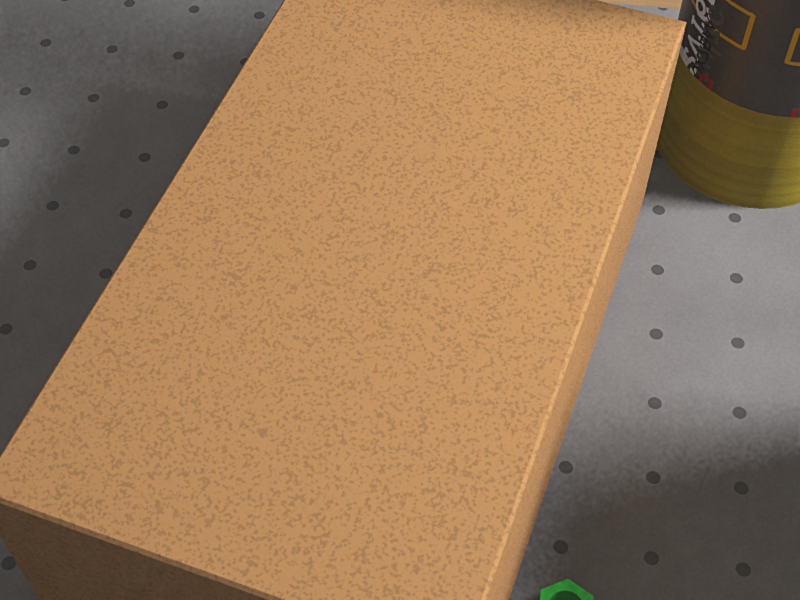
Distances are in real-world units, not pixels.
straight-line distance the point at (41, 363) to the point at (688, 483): 0.180 m
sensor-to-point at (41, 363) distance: 0.354 m
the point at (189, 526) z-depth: 0.245 m
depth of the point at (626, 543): 0.323 m
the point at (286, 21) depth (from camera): 0.327 m
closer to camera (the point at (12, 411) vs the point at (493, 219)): the point at (493, 219)
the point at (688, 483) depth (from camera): 0.332 m
